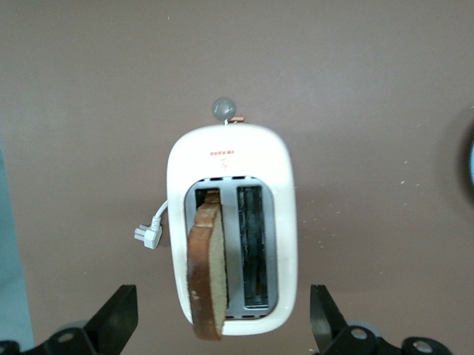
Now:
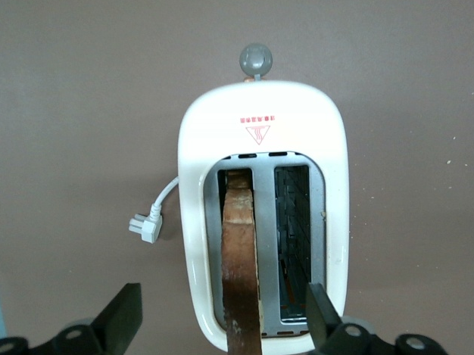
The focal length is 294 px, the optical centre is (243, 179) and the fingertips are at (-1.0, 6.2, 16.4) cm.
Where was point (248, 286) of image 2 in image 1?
[203, 268]
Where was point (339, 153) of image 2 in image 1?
[284, 176]
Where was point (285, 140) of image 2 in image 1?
[242, 167]
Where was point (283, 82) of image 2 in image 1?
[243, 125]
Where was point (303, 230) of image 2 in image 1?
[261, 236]
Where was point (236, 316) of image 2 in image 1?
[195, 288]
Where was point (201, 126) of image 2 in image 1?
[182, 158]
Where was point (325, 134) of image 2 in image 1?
[273, 163]
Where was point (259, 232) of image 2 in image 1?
[226, 236]
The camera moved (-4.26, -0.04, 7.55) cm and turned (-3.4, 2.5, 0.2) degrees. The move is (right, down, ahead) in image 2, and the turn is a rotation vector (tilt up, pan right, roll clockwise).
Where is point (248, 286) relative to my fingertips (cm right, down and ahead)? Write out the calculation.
In image 1: (203, 268)
Lens distortion: small
With the camera's turn undone = (203, 268) rotated by (3.4, -2.5, -0.2) degrees = (191, 250)
Disparity in x = 191 - 248 = -57 px
Pixels from centre = 191 - 243 = -52 px
Depth = (focal length * move right - pixels from centre * move ahead) / disparity = (294 * (-4.26) - (-52) * 7.55) / (-57) = (-1252.44 - (-392.6)) / (-57) = -859.84 / (-57) = 15.1 cm
Right of the camera = (x - centre x) * depth / focal length = (248 - 243) * 15.1 / 294 = 0.3 cm
Down from the camera = (y - centre y) * depth / focal length = (286 - 179) * 15.1 / 294 = 5.5 cm
From the fingertips = (right, down, depth) - fingertips = (0.3, 5.5, 15.1) - (-1.0, 6.2, 16.4) = (1.3, -0.7, -1.3) cm
Would the fingertips close on that exact spot? yes
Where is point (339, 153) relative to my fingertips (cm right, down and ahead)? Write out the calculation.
In image 1: (284, 176)
Lens distortion: small
With the camera's turn undone = (284, 176) rotated by (3.4, -2.5, -0.2) degrees = (271, 158)
Disparity in x = 271 - 339 = -68 px
Pixels from centre = 271 - 243 = 28 px
Depth = (focal length * move right - pixels from centre * move ahead) / disparity = (294 * (-4.26) - 28 * 7.55) / (-68) = (-1252.44 - 211.4) / (-68) = -1463.84 / (-68) = 21.5 cm
Right of the camera = (x - centre x) * depth / focal length = (339 - 243) * 21.5 / 294 = 7.0 cm
Down from the camera = (y - centre y) * depth / focal length = (153 - 179) * 21.5 / 294 = -1.9 cm
From the fingertips = (right, down, depth) - fingertips = (7.0, -1.9, 21.5) - (-1.0, 6.2, 16.4) = (8.0, -8.1, 5.1) cm
Would the fingertips close on that exact spot? no
